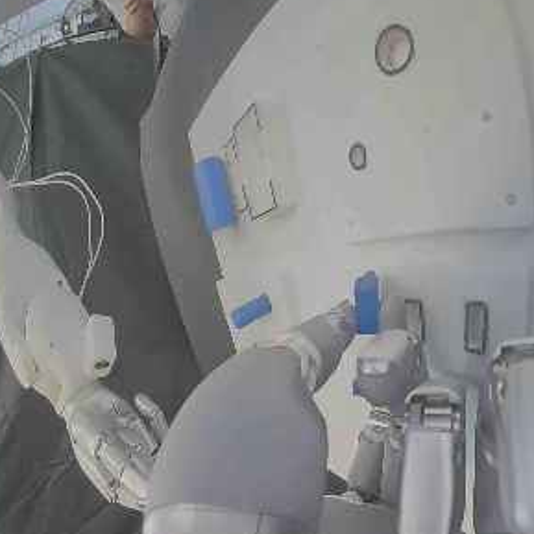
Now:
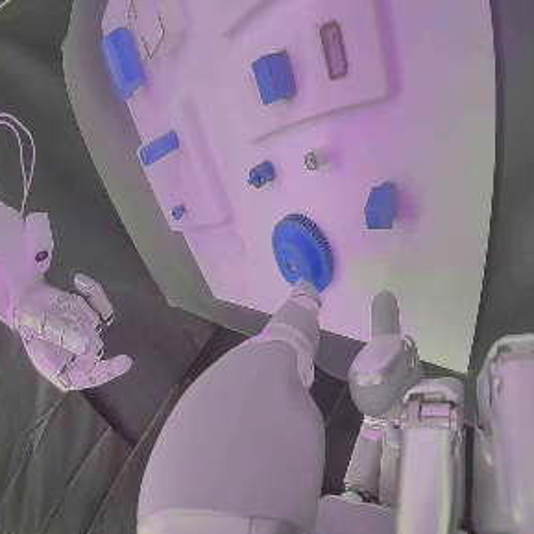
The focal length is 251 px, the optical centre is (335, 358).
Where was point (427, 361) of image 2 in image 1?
out of view
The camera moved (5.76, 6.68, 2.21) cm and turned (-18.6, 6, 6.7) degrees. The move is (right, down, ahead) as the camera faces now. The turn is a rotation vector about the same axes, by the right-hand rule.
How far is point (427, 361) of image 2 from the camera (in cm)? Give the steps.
Match in image 1: out of view, so can't triangulate
Depth by eye ≈ 21.4 cm
